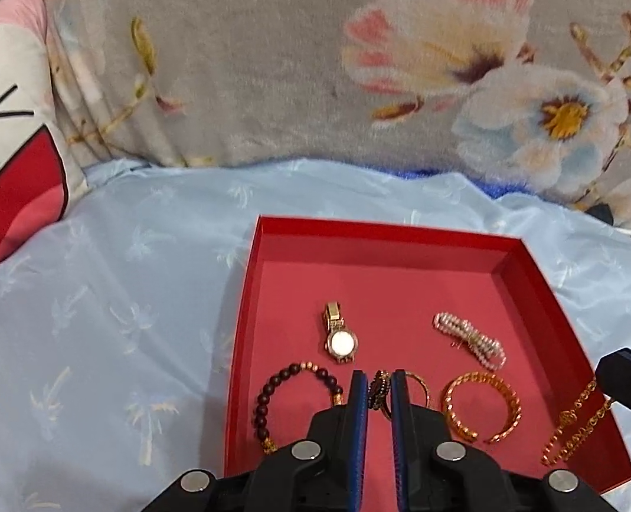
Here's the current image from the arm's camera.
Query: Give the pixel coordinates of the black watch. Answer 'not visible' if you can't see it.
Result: not visible
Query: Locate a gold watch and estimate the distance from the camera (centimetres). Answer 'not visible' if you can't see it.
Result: (341, 339), 25 centimetres
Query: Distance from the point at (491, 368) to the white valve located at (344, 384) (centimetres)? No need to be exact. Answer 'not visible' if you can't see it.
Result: not visible
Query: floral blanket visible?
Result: Yes.
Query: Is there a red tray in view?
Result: Yes.
